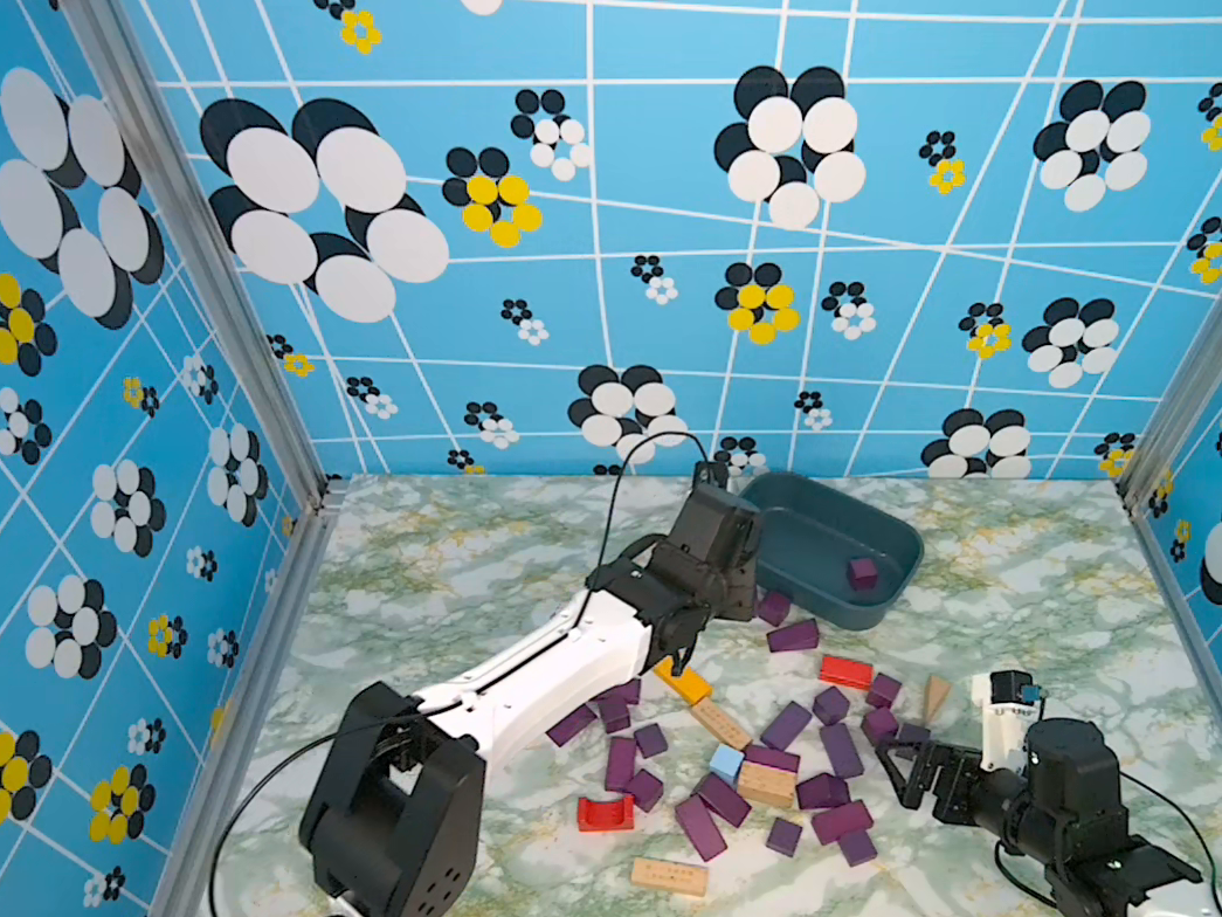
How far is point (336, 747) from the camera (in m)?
0.505
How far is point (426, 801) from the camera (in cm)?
47.6
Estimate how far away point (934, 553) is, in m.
1.156
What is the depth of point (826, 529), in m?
1.166
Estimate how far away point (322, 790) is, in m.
0.511
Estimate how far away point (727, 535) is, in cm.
70.1
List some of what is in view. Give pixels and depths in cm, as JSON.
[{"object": "purple flat brick", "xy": [829, 824], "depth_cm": 91.7}, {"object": "engraved natural wood brick", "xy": [716, 722], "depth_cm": 98.0}, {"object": "red arch brick", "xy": [592, 816], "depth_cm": 89.8}, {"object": "natural wood square brick", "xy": [758, 784], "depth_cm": 91.8}, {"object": "small purple front cube", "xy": [782, 839], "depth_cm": 89.9}, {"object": "red flat brick", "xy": [855, 674], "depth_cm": 101.4}]
